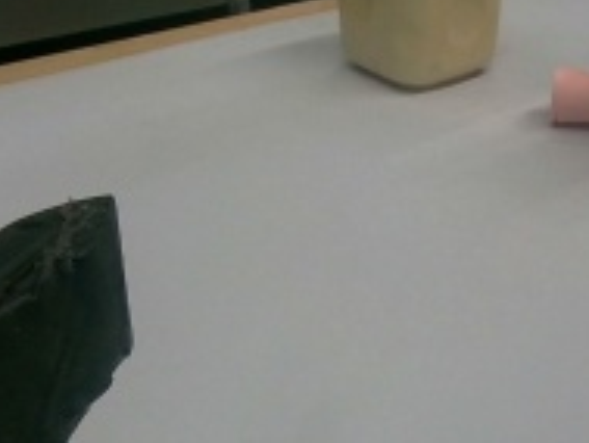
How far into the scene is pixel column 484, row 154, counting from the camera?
33.3 centimeters from the camera.
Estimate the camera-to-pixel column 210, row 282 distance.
25.9 centimeters.
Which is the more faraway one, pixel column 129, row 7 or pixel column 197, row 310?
Pixel column 129, row 7 is the more distant one.
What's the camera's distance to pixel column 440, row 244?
I'd say 27.0 centimeters.
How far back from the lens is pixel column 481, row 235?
Around 27.3 centimeters.
